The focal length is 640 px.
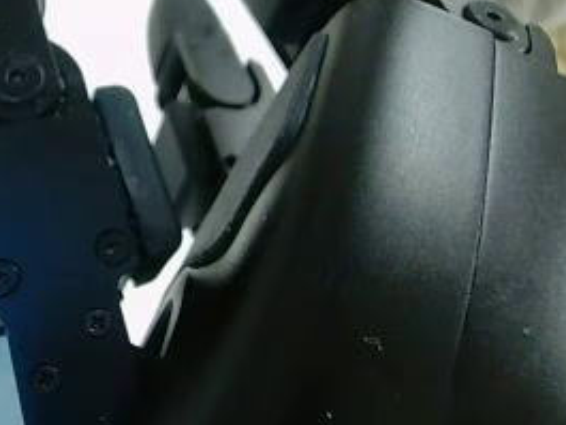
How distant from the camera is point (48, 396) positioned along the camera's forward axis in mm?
67

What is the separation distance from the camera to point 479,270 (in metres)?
0.068

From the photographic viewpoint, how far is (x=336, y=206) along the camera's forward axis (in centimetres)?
6.4

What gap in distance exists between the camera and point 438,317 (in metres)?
0.065

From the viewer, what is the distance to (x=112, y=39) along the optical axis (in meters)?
0.396

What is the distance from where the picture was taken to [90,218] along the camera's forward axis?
72 millimetres

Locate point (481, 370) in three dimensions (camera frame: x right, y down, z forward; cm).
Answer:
(1.8, 1.4, 6.5)

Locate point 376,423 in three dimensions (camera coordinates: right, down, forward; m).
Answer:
(0.008, 0.018, 0.061)

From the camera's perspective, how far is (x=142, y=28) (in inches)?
16.84

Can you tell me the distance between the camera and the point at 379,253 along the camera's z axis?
64 millimetres

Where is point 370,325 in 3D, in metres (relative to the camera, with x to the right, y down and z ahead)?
(0.008, 0.010, 0.062)

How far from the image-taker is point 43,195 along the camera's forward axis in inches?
2.80
